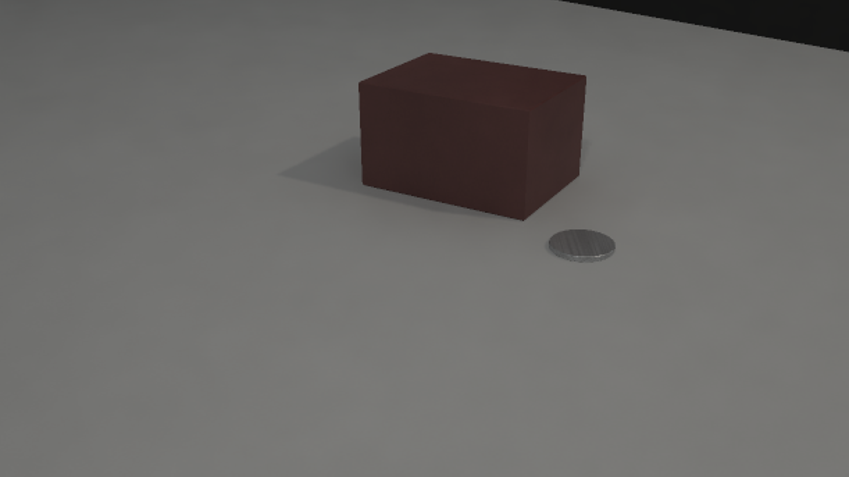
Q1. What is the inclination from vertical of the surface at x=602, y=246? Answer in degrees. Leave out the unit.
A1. 88

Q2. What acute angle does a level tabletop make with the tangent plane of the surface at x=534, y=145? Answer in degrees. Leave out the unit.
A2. 90

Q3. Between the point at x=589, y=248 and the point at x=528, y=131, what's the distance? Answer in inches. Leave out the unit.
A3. 2

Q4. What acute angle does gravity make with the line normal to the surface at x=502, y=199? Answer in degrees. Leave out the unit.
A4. 90

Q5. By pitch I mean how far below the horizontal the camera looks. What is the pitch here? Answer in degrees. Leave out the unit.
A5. 25

